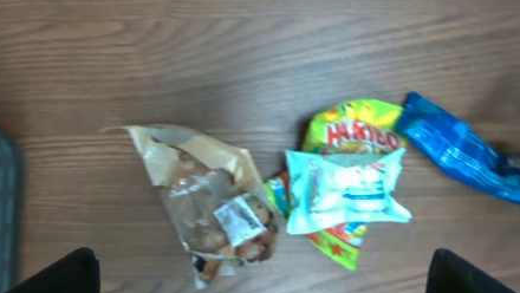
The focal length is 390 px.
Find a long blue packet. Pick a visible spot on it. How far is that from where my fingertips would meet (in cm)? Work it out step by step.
Where the fingertips would meet: pixel (254, 270), depth ≈ 9.5 cm
Long blue packet: pixel (439, 134), depth ≈ 39.7 cm
Forward = object depth − fingertip depth = 39.7 − 9.5 = 30.2 cm
Right of the fingertips ≈ 18.8 cm
Down from the fingertips ≈ -3.4 cm
Straight-line distance = √(forward² + right² + down²) = √(30.2² + 18.8² + (-3.4)²) = 35.7 cm
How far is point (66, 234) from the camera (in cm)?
42.0
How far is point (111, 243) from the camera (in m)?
0.42
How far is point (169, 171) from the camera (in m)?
0.38
